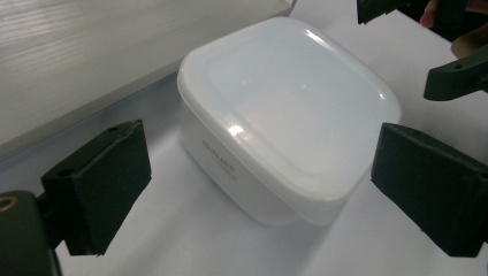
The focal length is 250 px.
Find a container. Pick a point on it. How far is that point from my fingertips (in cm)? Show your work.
Where the fingertips would meet: at (266, 142), depth ≈ 11.2 cm
Container: at (289, 106), depth ≈ 14.2 cm
Ahead = object depth - fingertip depth = 14.2 - 11.2 = 3.0 cm
Right of the fingertips ≈ 1.6 cm
Down from the fingertips ≈ -2.0 cm
Straight-line distance = sqrt(ahead^2 + right^2 + down^2) = sqrt(3.0^2 + 1.6^2 + (-2.0)^2) = 3.9 cm
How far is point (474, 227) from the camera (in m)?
0.064
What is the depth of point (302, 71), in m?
0.160
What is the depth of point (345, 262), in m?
0.165
